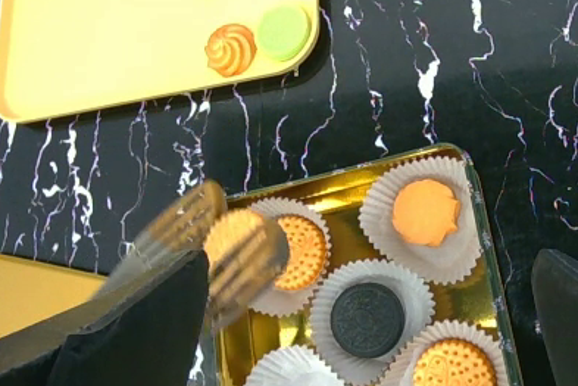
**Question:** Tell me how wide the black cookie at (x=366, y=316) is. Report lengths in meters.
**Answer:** 0.046m

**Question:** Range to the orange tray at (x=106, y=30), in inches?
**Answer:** 19.1in

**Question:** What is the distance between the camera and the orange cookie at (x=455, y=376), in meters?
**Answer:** 0.332m

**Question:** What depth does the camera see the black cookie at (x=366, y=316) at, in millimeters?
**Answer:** 353mm

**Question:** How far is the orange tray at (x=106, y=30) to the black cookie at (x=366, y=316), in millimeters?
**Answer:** 334mm

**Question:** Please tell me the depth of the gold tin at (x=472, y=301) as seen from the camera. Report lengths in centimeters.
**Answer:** 34.4cm

